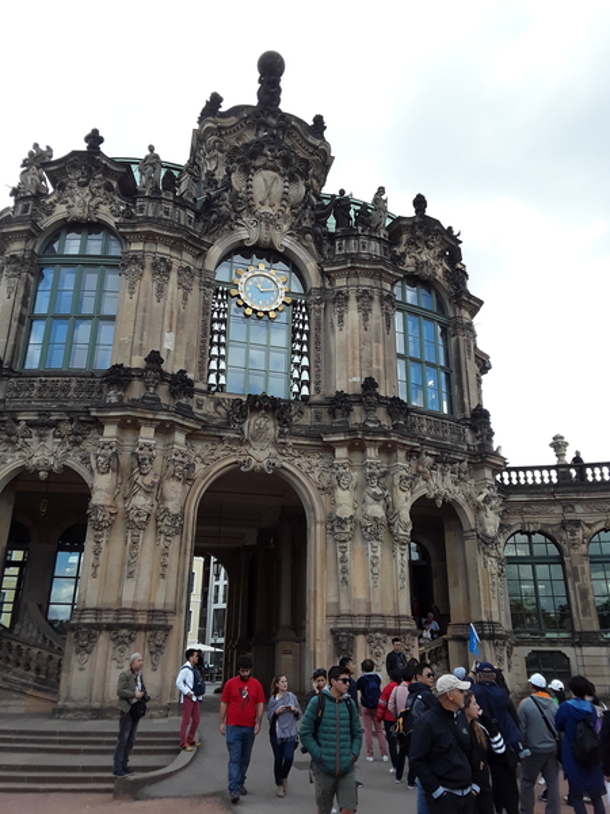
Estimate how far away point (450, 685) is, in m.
5.345
